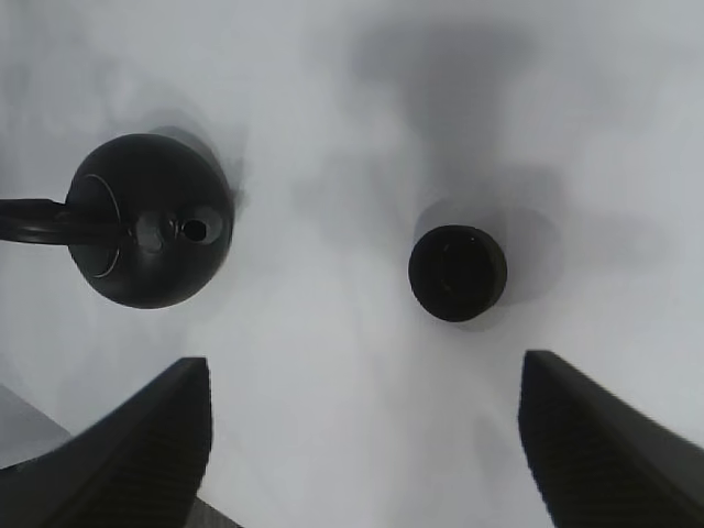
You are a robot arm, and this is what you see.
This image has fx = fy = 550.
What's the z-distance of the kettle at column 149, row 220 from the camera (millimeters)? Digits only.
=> 343
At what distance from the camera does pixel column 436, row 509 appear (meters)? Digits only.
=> 0.321
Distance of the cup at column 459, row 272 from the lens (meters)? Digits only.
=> 0.292
